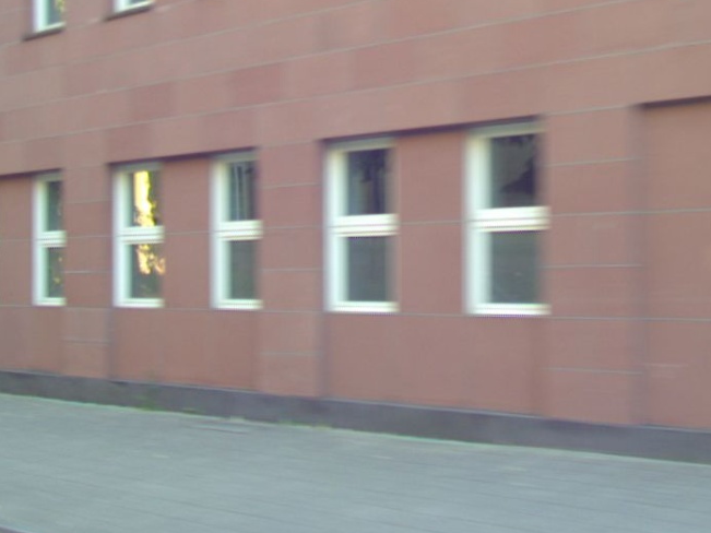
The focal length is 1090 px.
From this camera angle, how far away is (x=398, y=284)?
9.28 meters

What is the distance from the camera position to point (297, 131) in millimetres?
9801

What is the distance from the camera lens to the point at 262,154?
1007 centimetres

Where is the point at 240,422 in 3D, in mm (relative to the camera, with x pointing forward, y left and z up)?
(10203, 1076, -1412)

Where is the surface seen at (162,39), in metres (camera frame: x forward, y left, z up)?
(10.93, 1.96, 2.22)

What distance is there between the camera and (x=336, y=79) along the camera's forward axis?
31.2 feet

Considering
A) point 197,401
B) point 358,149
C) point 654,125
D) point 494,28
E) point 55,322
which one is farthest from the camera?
point 55,322

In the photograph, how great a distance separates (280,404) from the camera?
9.89m

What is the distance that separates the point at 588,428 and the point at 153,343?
4.95 meters

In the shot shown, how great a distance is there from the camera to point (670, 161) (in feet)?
25.3

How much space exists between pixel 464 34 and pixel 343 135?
1.42 meters

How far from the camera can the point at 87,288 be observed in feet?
38.4

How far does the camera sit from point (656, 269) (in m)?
7.81

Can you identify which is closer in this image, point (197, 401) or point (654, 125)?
point (654, 125)

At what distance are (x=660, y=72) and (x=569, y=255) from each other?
1432 mm

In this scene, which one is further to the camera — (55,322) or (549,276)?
(55,322)

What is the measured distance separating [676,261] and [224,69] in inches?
188

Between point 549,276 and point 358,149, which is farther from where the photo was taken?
point 358,149

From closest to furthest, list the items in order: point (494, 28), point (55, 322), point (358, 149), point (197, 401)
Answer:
point (494, 28) < point (358, 149) < point (197, 401) < point (55, 322)

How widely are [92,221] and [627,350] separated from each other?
243 inches

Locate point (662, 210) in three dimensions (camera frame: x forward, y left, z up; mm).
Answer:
(7771, -2173, 390)

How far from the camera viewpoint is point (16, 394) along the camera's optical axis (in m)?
12.5

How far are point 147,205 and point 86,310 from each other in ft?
4.31
